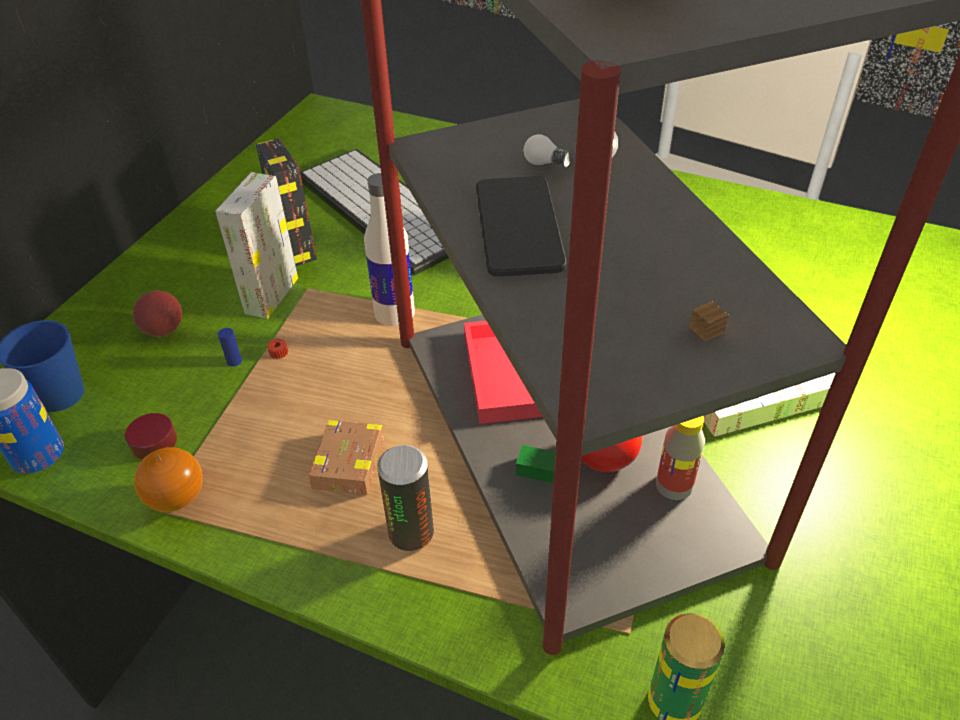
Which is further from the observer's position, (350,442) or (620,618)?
(350,442)

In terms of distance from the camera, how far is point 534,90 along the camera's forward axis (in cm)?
339.8

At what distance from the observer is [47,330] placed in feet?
3.760

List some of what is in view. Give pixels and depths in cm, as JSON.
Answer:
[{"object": "can", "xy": [685, 667], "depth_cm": 75.4}, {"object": "cube", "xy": [708, 321], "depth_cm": 73.8}]

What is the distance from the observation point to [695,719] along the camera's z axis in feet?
2.749

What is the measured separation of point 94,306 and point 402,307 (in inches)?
19.66

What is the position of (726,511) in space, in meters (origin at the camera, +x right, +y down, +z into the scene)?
(0.286, 0.176, 0.998)

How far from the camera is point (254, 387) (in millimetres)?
1177

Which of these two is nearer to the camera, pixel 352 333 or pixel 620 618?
pixel 620 618

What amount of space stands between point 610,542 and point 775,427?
0.298 metres

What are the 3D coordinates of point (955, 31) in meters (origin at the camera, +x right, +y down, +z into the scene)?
(1.644, -1.136, 2.974)

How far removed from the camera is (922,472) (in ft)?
3.464

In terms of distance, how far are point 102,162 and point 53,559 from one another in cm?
66.7

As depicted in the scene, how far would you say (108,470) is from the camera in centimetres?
108.3

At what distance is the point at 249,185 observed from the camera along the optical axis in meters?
1.198

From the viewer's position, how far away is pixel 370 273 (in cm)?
120.6

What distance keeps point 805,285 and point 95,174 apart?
109.0 centimetres

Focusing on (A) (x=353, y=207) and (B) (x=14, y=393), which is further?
(A) (x=353, y=207)
